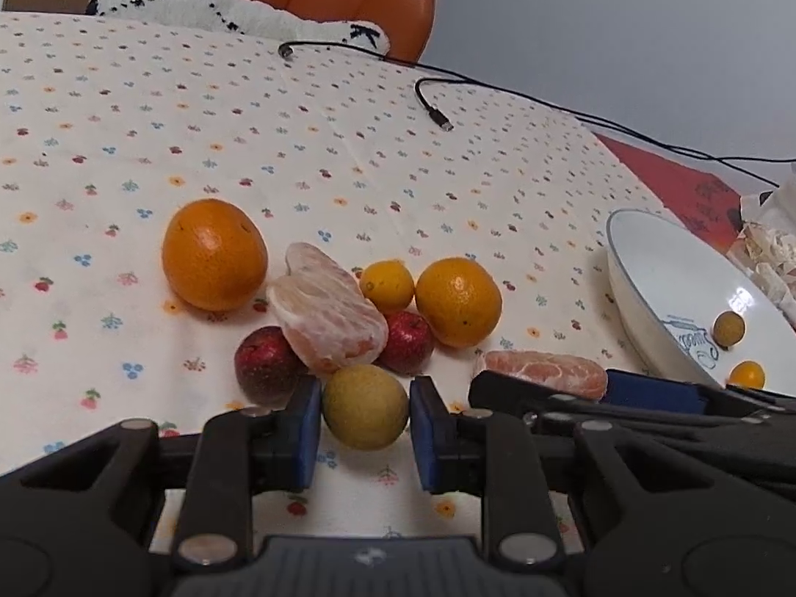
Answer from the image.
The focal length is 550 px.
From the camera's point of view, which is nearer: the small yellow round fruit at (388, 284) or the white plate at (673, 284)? small yellow round fruit
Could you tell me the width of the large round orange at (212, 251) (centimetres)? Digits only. 4.0
